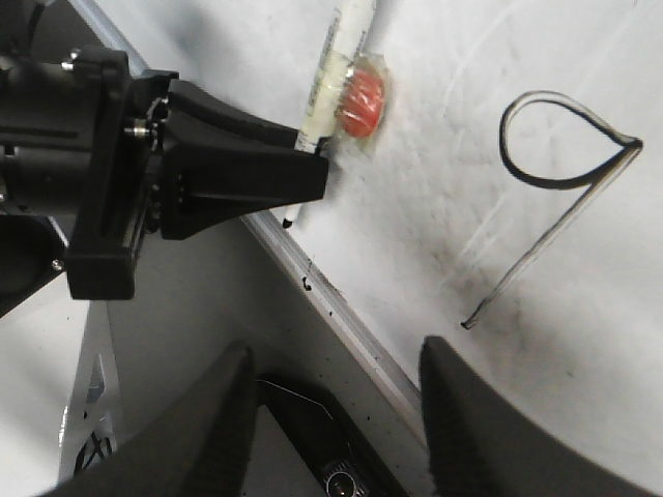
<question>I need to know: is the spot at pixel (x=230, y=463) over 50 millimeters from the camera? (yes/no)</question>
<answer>Yes.</answer>
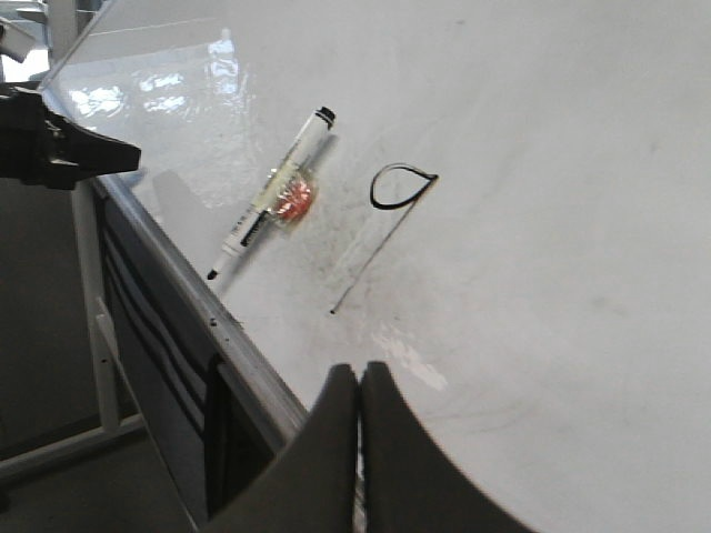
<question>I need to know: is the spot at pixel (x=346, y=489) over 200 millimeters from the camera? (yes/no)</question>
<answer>No.</answer>
